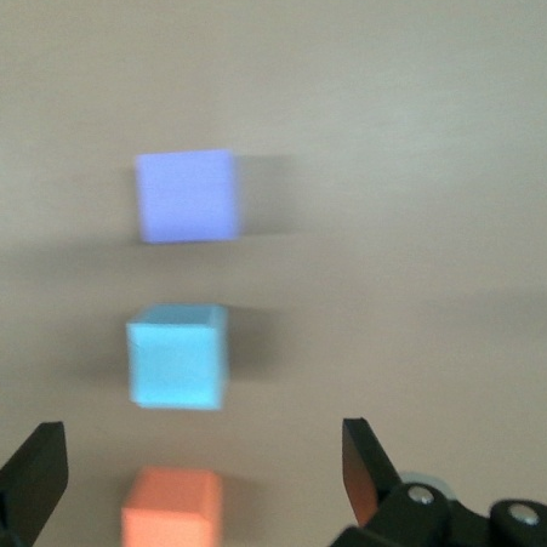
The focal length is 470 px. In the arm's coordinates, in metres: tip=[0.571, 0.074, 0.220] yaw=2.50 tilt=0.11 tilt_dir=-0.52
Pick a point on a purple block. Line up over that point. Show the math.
Purple block: pixel (188, 197)
Spot straight below the gripper: (249, 296)
Offset right in the image ≈ -0.036 m
Offset up in the image ≈ 0.080 m
Image right, in the arm's axes = (cos(yaw), sin(yaw)) = (cos(2.50), sin(2.50)) = (-0.801, 0.598)
Image up, in the arm's axes = (-sin(yaw), cos(yaw)) = (-0.598, -0.801)
Move = offset right × image right + offset up × image up = -0.036 × (-0.801, 0.598) + 0.080 × (-0.598, -0.801) = (-0.019, -0.086) m
New position = tip + move = (0.571, 0.074) + (-0.019, -0.086) = (0.552, -0.012) m
Distance to move = √((-0.019)² + (-0.086)²) = 0.088 m
Lined up before the move (within 0.02 m)? 0.088 ≥ 0.02, so no
